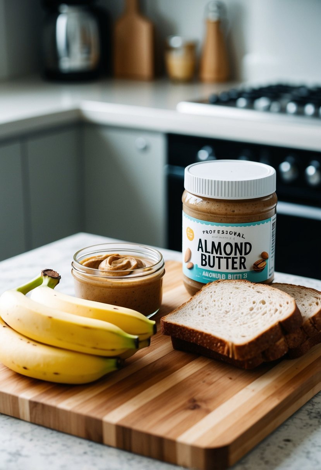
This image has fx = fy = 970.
- What distance separates the white plastic lid at (x=230, y=179) from the camera?
- 0.91 meters from the camera.
- Depth to the plastic jar of almond butter at (x=228, y=222), please.
- Looks like 0.91 meters.
- distance camera the yellow banana at (x=96, y=311)
- It's roughly 0.84 meters from the lens.
- Find the depth of the point at (x=46, y=351).
- 0.80 meters from the camera.
